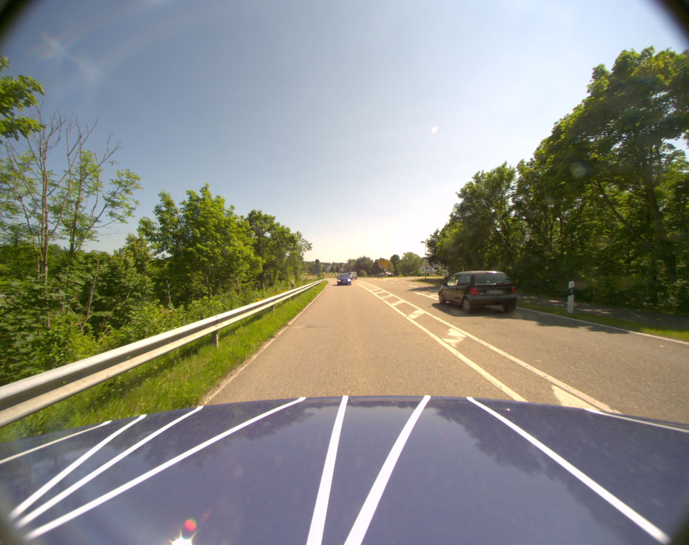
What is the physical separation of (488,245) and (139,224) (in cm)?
2695

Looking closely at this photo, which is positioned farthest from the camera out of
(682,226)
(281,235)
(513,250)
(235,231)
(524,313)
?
(281,235)

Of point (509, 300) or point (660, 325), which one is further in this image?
point (660, 325)

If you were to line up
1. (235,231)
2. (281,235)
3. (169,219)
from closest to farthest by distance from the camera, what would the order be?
1. (169,219)
2. (235,231)
3. (281,235)

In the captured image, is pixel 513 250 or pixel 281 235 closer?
pixel 513 250

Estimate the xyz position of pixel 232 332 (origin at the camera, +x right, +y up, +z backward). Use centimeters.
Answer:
(-297, -151, -635)

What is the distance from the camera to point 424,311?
31.0 ft

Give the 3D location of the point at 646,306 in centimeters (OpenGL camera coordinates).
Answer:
(1291, -136, -1037)

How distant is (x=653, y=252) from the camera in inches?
438

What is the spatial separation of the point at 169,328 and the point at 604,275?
20.6m

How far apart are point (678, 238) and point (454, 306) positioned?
970 centimetres

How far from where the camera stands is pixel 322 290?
22.1 metres

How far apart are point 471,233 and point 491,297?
15610 millimetres

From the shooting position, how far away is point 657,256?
10.4 meters

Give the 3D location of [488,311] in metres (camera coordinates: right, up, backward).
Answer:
(4.10, -1.03, -6.94)

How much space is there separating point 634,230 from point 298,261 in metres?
45.5

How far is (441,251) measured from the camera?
40522 millimetres

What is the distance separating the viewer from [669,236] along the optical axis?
10374mm

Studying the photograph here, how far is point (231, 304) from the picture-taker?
41.5 ft

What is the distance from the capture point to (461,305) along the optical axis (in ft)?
28.5

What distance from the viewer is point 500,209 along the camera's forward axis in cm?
2053

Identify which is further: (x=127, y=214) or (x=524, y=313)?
(x=127, y=214)

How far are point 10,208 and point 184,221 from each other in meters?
11.0
